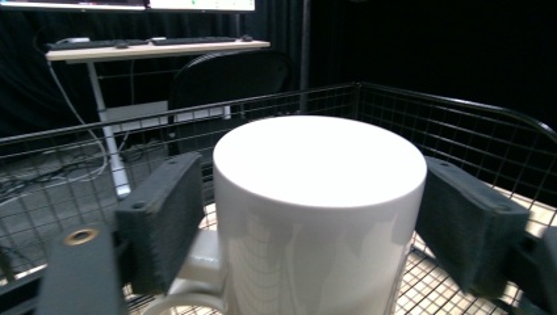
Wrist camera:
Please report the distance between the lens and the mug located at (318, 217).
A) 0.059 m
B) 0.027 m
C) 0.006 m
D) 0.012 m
A) 0.059 m
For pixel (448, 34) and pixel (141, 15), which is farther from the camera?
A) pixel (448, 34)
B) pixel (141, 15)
B) pixel (141, 15)
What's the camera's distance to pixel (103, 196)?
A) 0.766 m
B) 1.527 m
B) 1.527 m
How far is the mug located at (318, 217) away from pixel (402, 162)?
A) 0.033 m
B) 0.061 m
A) 0.033 m
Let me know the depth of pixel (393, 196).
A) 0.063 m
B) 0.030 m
A) 0.063 m
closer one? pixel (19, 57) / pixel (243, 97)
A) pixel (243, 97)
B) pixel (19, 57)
A) pixel (243, 97)
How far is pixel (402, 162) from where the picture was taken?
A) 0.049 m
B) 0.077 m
B) 0.077 m
